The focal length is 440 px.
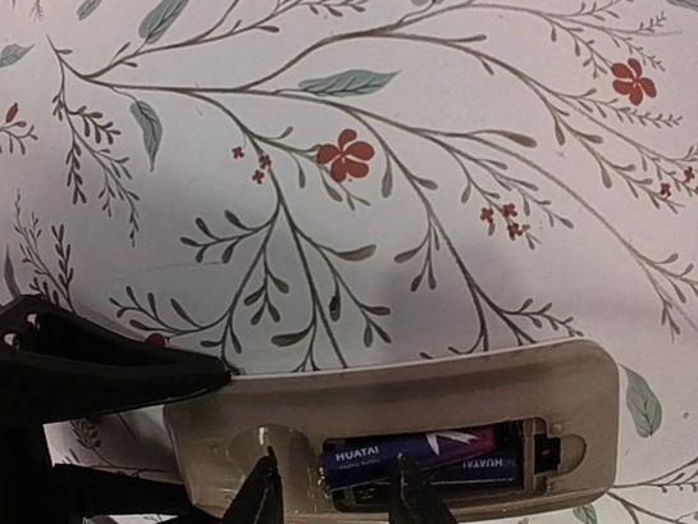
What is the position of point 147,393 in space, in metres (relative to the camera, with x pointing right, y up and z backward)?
(-0.054, -0.036, -0.107)

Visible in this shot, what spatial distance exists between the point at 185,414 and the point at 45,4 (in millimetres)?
193

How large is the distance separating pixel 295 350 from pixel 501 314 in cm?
6.1

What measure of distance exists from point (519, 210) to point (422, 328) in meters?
0.04

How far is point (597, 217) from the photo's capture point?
10.7 cm

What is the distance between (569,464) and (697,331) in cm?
5.7

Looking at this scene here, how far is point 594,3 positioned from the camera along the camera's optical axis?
10.0 centimetres

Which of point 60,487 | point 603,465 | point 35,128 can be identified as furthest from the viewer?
point 35,128

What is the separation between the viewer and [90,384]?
0.10 metres

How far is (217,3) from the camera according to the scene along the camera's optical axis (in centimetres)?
12.6

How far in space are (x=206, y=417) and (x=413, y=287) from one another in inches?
2.74

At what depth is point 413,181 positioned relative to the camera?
118 millimetres

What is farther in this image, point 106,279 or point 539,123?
point 106,279

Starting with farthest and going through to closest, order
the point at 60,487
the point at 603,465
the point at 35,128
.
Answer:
the point at 35,128 → the point at 60,487 → the point at 603,465

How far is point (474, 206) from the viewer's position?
4.51 inches

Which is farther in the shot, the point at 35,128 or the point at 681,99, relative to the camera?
the point at 35,128

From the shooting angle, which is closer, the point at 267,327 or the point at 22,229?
the point at 267,327

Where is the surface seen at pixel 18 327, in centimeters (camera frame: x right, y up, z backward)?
(-9.7, -2.0, -10.2)

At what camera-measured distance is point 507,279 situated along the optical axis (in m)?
0.11

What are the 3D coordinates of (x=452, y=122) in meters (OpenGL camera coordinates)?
(0.029, 0.038, -0.114)

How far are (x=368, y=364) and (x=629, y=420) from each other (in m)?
0.08

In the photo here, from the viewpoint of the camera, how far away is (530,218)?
11.1 centimetres

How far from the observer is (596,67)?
4.04 inches
